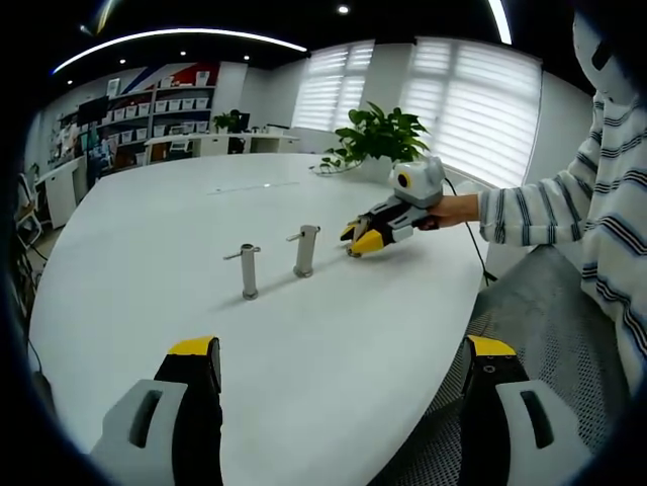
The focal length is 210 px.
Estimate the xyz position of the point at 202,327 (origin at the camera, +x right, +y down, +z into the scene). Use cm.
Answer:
(-13.4, 7.9, 17.1)

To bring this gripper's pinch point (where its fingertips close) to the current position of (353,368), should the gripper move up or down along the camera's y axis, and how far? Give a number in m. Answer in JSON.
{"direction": "down", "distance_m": 0.053}

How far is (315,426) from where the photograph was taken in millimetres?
121

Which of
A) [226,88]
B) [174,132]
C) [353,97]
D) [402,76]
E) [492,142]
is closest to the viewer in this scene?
[492,142]

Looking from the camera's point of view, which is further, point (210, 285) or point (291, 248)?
point (291, 248)

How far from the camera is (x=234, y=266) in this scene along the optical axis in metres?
0.260

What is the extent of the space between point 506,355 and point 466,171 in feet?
8.199

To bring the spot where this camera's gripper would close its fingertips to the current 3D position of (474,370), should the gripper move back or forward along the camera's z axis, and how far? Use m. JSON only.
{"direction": "back", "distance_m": 0.046}

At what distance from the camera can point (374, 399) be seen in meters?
0.150

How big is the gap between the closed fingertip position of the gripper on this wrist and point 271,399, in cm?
8.6

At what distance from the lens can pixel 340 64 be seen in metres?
2.699

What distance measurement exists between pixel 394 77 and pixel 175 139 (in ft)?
10.274

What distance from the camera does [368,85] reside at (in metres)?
2.482

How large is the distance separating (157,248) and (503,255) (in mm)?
2707

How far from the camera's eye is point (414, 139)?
29.49 inches

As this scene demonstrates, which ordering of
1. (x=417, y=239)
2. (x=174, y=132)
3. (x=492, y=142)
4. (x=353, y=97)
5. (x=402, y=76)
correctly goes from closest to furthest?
(x=417, y=239) < (x=492, y=142) < (x=402, y=76) < (x=353, y=97) < (x=174, y=132)

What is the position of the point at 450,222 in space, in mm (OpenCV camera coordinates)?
(193, -44, 333)

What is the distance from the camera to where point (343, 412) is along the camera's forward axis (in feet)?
0.445

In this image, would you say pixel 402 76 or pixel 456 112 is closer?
pixel 456 112

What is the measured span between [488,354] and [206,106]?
5.510m

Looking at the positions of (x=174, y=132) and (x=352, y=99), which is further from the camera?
(x=174, y=132)

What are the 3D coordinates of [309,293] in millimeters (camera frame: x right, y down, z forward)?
(-34, 54, 253)

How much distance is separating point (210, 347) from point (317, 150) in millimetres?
3813

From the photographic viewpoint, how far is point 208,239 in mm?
297

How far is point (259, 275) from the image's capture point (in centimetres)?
25.7

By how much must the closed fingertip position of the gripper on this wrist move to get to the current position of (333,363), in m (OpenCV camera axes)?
(-0.008, 0.048, 0.061)

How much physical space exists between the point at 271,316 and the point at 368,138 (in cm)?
81.5
